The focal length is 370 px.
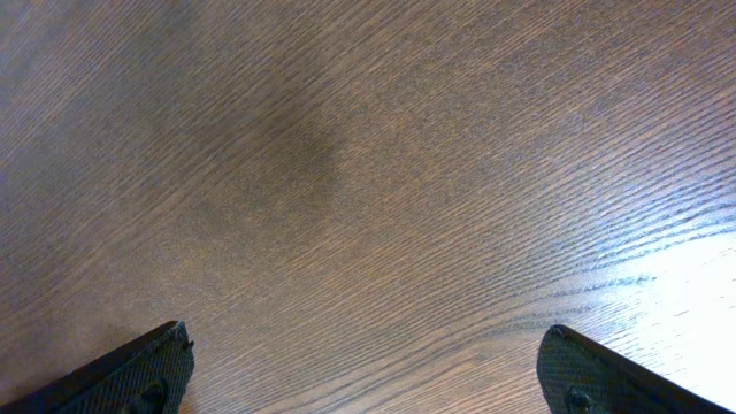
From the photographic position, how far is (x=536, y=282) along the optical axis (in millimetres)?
198

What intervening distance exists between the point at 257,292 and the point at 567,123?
201mm

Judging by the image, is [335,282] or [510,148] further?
[335,282]

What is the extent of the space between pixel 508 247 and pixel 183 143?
7.98 inches

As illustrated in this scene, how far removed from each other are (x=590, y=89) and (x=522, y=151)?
42mm

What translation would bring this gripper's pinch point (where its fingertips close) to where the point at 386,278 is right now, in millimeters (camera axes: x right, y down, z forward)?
(13, 7, 121)

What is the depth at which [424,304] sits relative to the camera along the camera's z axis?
21.3cm

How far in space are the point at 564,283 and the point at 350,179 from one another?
0.417ft

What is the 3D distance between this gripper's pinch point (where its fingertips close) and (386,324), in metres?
0.131

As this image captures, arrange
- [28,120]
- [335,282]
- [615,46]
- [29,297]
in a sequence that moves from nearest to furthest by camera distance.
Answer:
[615,46] < [335,282] < [28,120] < [29,297]

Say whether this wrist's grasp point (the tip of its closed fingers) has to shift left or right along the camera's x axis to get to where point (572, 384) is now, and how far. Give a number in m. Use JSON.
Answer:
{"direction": "right", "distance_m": 0.046}

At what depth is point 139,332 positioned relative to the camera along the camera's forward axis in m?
0.261

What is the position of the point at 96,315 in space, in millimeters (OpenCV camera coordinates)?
(-195, 80, 268)

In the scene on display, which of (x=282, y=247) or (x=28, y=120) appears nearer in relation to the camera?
(x=282, y=247)

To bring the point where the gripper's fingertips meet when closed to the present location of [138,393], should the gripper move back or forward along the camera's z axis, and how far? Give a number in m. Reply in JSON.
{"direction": "back", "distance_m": 0.021}

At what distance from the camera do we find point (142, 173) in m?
0.242

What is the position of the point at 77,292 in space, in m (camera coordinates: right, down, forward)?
(-0.209, 0.063, 0.269)

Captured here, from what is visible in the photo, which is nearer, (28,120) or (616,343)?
(616,343)

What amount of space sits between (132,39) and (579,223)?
0.281 metres

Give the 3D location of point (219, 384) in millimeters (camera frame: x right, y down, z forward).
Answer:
(-99, 122, 253)

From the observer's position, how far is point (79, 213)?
0.846 feet

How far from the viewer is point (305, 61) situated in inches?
8.20

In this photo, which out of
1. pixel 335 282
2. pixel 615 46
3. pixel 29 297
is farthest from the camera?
pixel 29 297

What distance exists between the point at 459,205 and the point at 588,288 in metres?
0.079

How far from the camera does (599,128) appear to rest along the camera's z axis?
0.181 metres

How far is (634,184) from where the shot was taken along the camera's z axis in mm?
182

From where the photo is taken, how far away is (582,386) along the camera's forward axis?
78 mm
